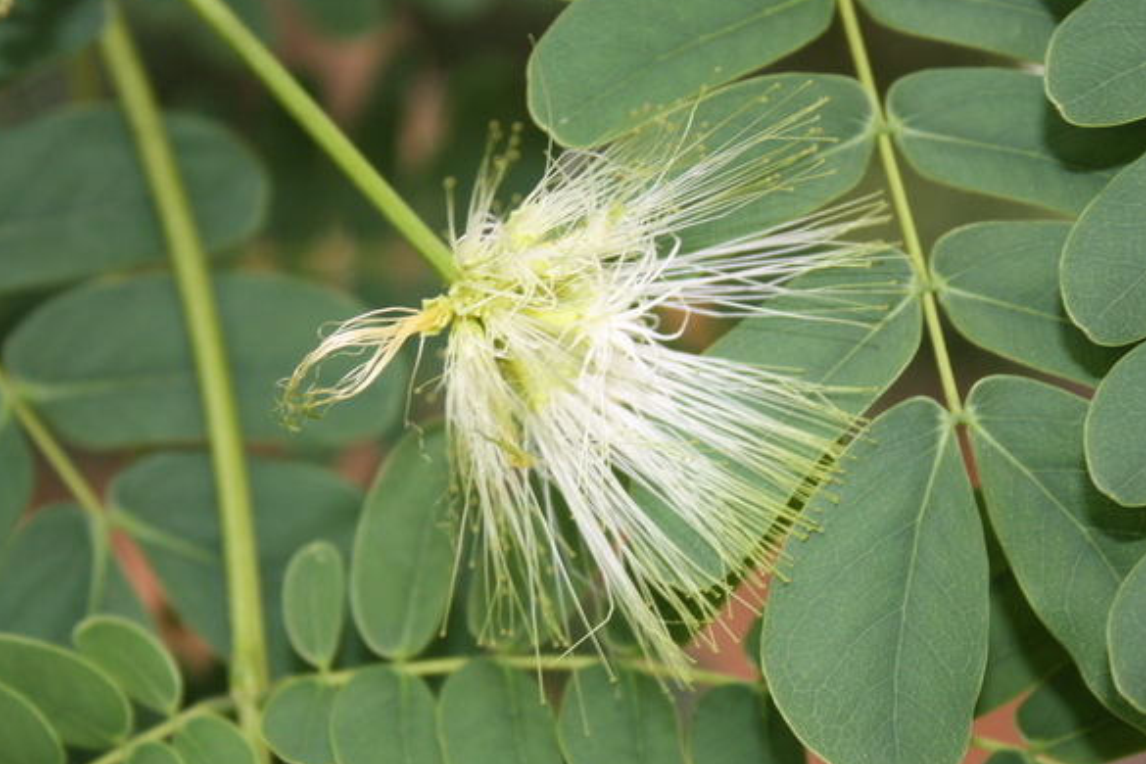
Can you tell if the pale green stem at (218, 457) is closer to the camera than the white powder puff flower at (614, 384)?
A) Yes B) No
B
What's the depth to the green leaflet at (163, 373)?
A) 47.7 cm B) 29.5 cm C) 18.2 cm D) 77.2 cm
C
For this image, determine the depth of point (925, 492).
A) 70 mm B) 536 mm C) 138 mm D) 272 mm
C
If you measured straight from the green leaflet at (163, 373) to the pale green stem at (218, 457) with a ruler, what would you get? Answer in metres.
0.017 m
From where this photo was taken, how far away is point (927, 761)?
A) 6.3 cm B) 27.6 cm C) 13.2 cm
C
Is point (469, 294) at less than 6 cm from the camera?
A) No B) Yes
A
